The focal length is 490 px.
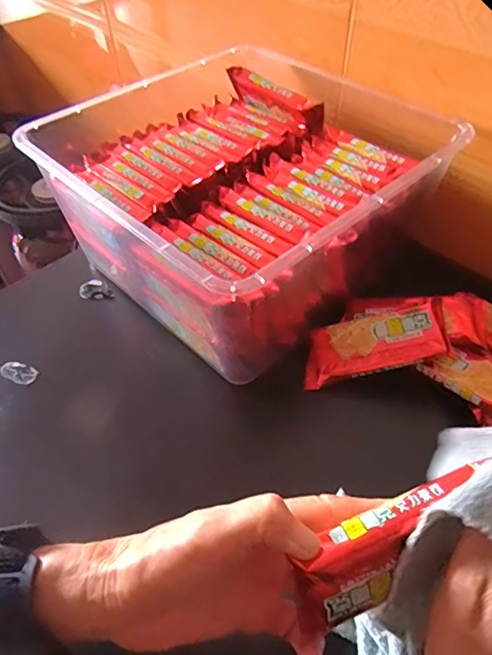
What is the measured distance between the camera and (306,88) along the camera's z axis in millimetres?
540

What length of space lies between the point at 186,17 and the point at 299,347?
1.323 m

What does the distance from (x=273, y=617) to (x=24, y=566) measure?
130 millimetres

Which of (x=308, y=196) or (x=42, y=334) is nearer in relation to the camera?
(x=308, y=196)

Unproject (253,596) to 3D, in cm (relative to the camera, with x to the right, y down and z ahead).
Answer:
(0.4, 14.0, 25.1)

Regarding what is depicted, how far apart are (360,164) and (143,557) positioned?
1.256 feet

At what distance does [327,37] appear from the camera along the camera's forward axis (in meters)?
0.505

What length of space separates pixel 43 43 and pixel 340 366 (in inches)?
45.97

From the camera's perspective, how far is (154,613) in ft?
0.746

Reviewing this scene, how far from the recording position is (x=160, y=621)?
232 mm

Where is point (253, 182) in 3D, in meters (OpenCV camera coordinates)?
(0.007, -0.130, 0.441)

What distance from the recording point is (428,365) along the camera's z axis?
0.409m

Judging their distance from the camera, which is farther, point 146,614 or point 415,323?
point 415,323

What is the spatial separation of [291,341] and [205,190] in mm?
153

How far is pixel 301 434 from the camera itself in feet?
1.428

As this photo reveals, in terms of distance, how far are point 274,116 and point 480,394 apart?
351mm

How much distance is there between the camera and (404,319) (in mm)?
410

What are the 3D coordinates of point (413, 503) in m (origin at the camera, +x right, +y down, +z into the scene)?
(0.080, 0.084, 0.231)

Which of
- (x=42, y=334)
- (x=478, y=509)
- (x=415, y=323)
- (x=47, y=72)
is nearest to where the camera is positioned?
(x=478, y=509)

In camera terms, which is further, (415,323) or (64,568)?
(415,323)

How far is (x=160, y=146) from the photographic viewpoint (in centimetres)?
48.6

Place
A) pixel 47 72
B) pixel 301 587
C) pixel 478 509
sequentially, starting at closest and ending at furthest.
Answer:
pixel 478 509, pixel 301 587, pixel 47 72

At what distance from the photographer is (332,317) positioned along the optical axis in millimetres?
457
